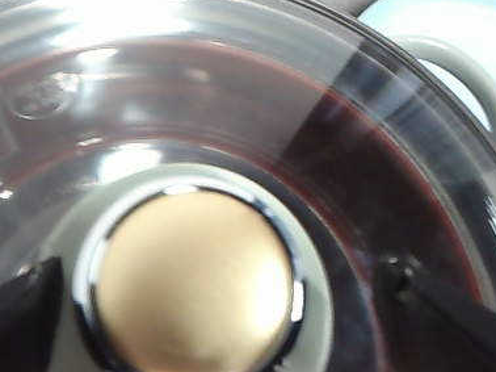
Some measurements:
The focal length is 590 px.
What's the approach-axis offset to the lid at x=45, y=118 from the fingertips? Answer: 87 millimetres
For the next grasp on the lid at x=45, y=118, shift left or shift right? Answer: Left
